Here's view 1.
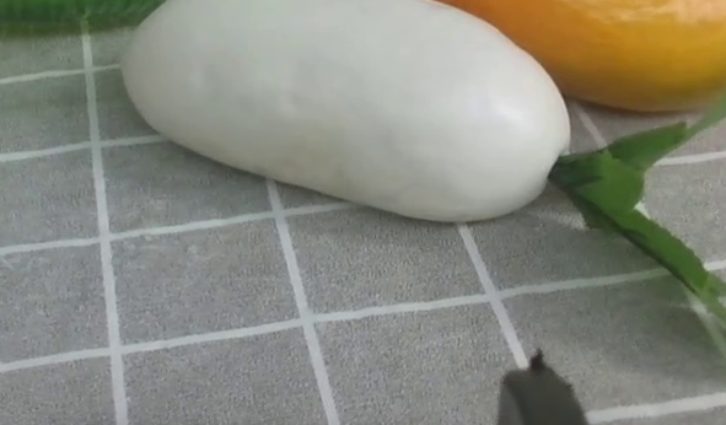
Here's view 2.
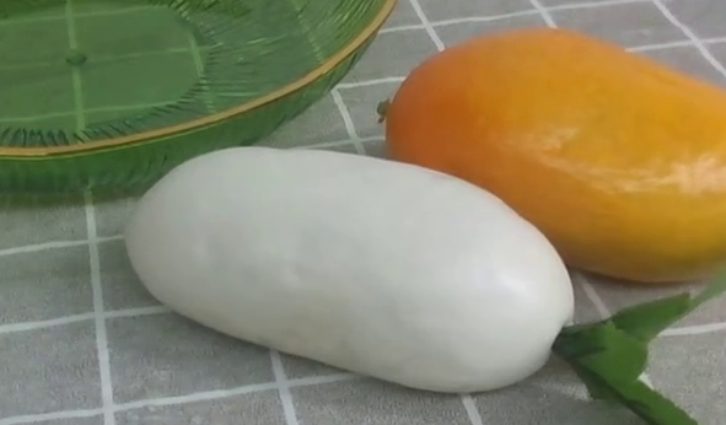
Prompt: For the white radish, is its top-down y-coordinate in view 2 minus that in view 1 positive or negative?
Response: positive

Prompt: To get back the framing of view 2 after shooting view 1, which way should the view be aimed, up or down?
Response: up

